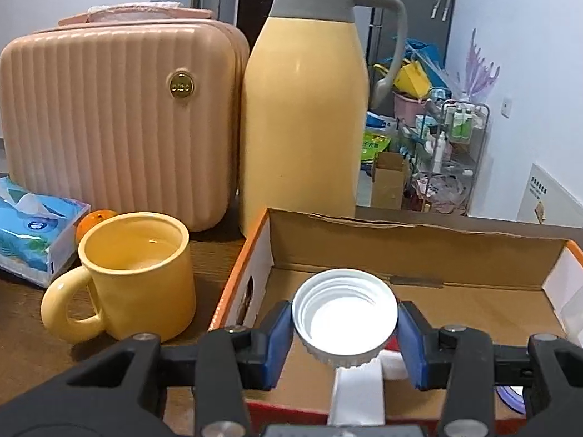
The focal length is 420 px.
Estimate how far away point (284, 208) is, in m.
0.437
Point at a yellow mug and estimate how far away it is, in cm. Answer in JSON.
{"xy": [136, 277], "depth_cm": 27.1}
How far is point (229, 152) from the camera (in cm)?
41.9
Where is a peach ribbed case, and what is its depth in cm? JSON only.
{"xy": [120, 128], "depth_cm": 38.2}
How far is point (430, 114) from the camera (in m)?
2.148
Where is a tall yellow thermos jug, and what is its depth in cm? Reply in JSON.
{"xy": [304, 105], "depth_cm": 39.5}
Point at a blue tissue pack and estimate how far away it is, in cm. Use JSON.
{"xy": [19, 227], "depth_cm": 30.9}
